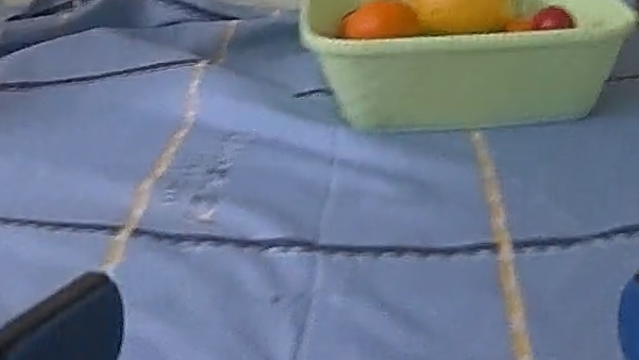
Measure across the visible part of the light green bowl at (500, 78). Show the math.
Physical span ≈ 15.1 cm
Edges: (313, 52), (622, 42)
Span in the image = √((622 - 313)² + (52 - 42)²) = 309 px
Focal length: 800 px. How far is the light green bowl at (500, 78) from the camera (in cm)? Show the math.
Depth = focal length · physical span / span in the image = 800 · 15.1 / 309 = 39.1 cm
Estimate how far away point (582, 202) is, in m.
0.329
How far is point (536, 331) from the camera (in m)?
0.258
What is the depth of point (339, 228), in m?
0.320
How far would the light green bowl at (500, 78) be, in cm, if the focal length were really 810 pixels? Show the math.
Depth = focal length · physical span / span in the image = 810 · 15.1 / 309 = 39.6 cm
